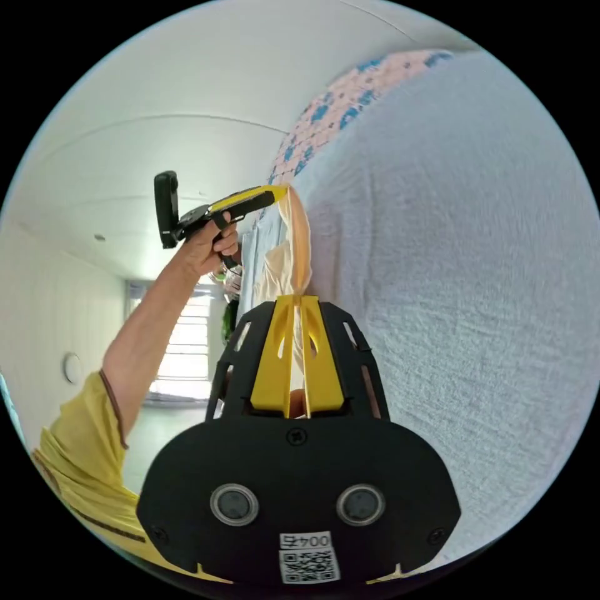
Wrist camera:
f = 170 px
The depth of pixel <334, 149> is 21.6 cm.
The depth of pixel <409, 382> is 12.3 cm.
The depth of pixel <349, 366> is 7.1 cm.
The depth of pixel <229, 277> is 204.3 cm.
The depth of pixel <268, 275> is 45.7 cm.
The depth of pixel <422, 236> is 11.7 cm.
